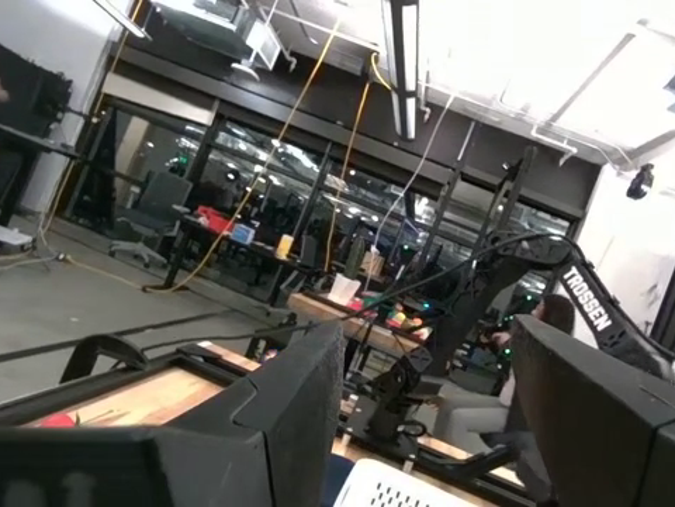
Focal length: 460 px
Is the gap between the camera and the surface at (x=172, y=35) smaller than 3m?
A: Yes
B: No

B

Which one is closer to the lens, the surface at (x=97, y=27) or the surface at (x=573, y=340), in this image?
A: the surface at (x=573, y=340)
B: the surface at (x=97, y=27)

A

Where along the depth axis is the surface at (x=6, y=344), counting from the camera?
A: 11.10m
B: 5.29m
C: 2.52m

C

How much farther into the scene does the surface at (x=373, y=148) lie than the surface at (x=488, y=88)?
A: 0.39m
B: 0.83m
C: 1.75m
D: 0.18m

B

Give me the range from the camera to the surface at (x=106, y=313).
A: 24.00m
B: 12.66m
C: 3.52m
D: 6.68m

C

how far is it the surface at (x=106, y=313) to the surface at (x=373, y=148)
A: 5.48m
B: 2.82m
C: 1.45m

B

